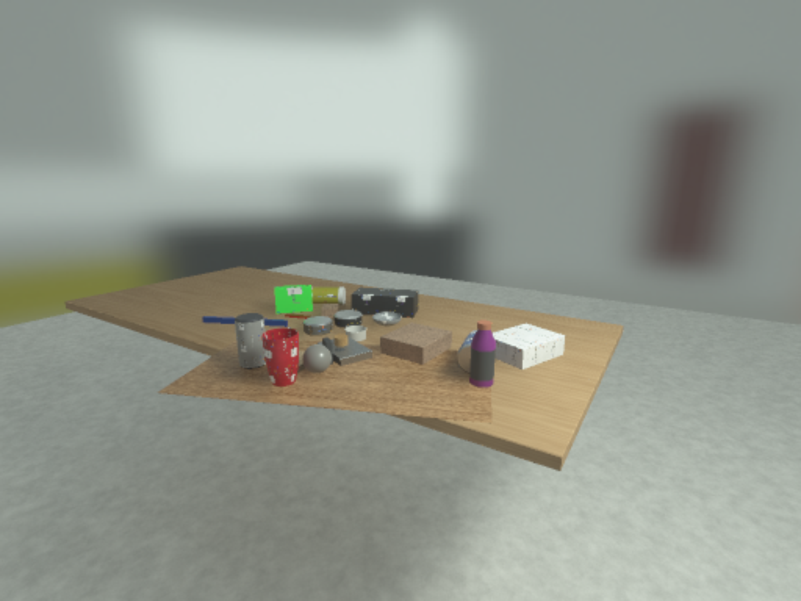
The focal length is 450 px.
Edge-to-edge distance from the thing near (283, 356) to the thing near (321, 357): 0.6in
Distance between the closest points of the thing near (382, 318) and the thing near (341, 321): 1.3in
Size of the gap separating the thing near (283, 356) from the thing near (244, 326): 2.6in
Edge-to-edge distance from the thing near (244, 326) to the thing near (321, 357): 4.2in
